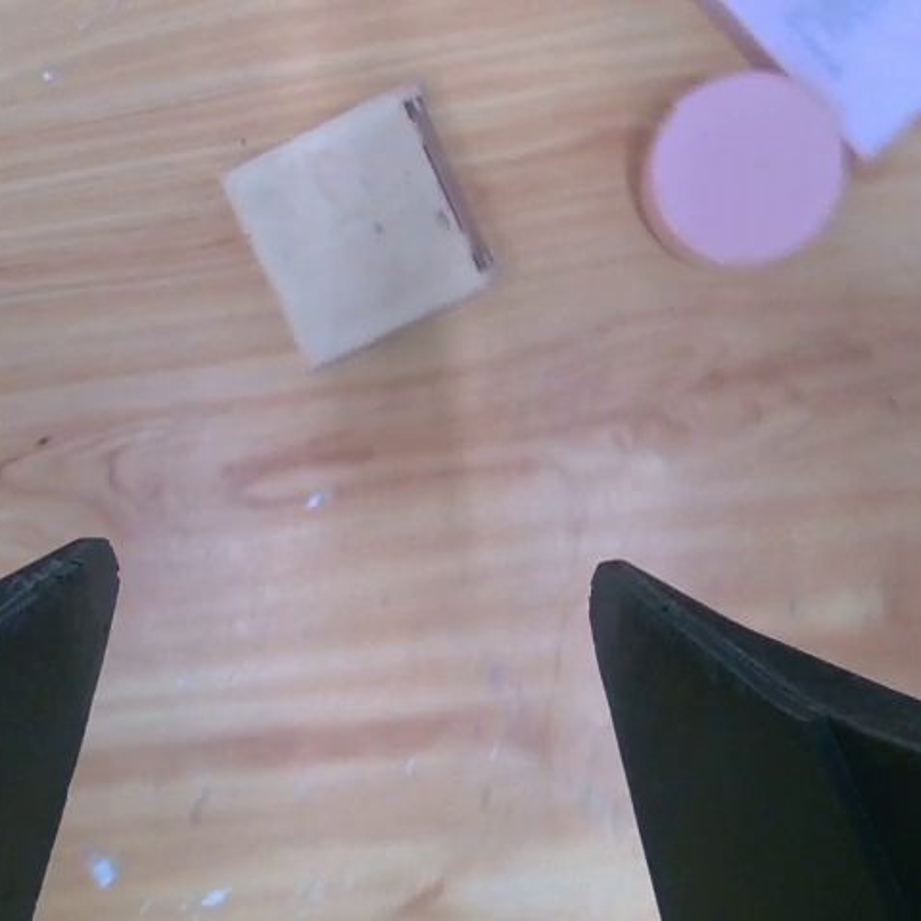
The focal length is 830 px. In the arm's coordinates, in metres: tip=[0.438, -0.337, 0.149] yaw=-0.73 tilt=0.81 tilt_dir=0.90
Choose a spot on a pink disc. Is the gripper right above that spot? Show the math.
Pink disc: at (745, 167)
Where the gripper would land: (377, 502)
Error right in the image ≈ 0.106 m
Error up in the image ≈ 0.103 m
Image right, in the arm's axes = (cos(yaw), sin(yaw)) = (cos(-0.73), sin(-0.73)) = (0.745, -0.667)
Image up, in the arm's axes = (-sin(yaw), cos(yaw)) = (0.667, 0.745)
Move = error right × image right + error up × image up = 0.106 × (0.745, -0.667) + 0.103 × (0.667, 0.745) = (0.148, 0.006) m
Goal = tip + move = (0.438, -0.337) + (0.148, 0.006) = (0.586, -0.331) m
Length of the move = √(0.148² + 0.006²) = 0.148 m
Lined up (within 0.02 m)? 0.148 ≥ 0.02, so no
